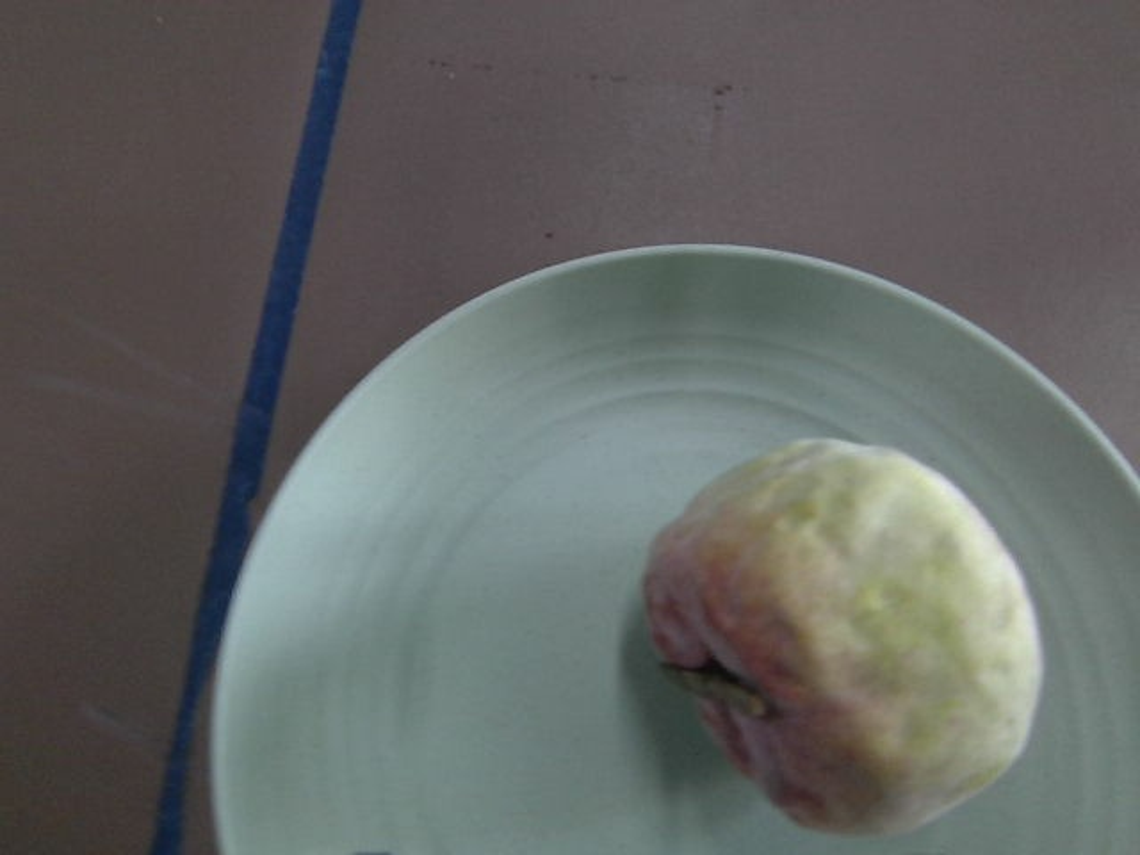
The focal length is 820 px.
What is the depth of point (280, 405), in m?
0.236
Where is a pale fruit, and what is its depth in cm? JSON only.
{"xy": [841, 606], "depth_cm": 14.7}
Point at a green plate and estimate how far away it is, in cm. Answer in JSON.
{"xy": [440, 684], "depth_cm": 20.8}
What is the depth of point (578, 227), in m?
0.251
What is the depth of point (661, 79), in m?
0.266
